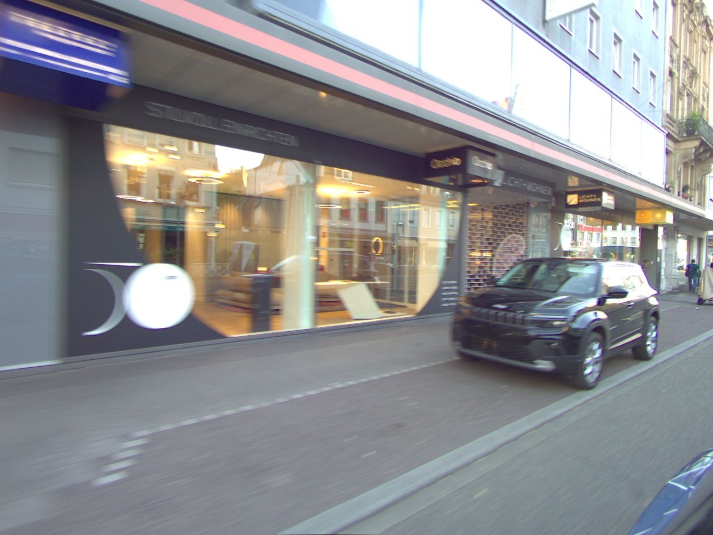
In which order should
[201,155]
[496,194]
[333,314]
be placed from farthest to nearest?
[496,194] → [333,314] → [201,155]

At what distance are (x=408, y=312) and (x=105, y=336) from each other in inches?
284

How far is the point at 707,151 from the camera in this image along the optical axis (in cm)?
2668

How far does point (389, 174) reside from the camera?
877 cm

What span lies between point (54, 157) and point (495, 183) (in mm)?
8707

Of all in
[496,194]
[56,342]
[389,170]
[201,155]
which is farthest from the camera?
[496,194]

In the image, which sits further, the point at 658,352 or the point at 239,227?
the point at 239,227

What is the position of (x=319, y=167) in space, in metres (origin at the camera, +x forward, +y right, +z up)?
(7.67, -0.65, 1.67)

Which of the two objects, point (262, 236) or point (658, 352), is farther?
point (262, 236)

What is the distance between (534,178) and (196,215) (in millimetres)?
8974

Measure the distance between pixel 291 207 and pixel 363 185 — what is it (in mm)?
3211

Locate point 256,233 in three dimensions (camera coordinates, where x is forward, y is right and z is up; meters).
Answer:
(12.69, -2.91, 0.95)

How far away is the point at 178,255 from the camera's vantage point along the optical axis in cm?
1559

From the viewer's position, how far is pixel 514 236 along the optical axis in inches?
522

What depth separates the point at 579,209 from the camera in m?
15.3

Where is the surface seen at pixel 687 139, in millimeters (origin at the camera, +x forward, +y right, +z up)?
(24491, 17368, 6503)

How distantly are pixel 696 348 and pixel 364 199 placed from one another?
8484 millimetres

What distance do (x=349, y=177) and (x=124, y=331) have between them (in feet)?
18.6

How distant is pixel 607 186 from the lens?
12.9 metres

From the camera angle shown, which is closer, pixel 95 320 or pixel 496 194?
pixel 95 320

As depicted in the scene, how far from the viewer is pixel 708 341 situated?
922 cm

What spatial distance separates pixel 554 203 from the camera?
14.0 metres

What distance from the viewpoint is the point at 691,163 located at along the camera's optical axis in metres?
27.2
